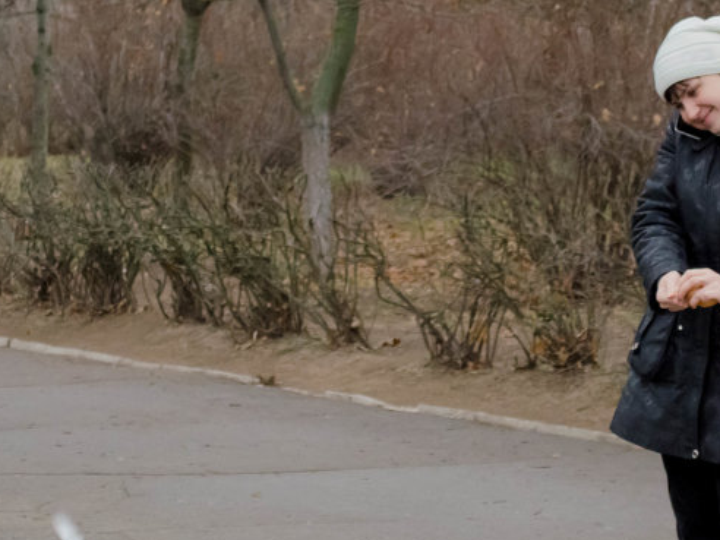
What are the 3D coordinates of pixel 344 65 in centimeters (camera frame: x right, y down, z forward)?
(-14, -193, 1811)

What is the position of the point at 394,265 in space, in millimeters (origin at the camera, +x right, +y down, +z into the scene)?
(343, -42, 18959)

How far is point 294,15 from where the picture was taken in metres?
29.2

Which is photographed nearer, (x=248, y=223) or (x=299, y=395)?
(x=299, y=395)

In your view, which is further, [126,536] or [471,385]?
[471,385]

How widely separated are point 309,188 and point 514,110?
2106mm

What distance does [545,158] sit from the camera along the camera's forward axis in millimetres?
15704

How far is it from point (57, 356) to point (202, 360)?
1.34 metres

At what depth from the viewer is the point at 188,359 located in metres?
15.7

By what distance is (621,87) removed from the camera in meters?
16.4

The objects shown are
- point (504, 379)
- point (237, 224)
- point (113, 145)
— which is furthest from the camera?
point (113, 145)

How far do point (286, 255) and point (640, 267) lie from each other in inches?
399

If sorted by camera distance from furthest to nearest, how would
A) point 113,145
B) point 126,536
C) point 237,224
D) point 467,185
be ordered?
1. point 113,145
2. point 467,185
3. point 237,224
4. point 126,536

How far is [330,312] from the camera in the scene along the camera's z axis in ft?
49.5

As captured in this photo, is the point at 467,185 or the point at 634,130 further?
the point at 467,185

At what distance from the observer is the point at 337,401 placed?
1359 centimetres

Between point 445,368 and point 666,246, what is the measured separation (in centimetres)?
855

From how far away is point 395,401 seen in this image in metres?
13.5

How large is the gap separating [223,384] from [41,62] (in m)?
13.0

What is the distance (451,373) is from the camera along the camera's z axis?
1392 centimetres

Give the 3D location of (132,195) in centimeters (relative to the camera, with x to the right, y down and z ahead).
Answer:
(-208, -68, 1748)

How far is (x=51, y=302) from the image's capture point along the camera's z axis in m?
17.8

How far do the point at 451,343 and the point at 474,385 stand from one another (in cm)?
46
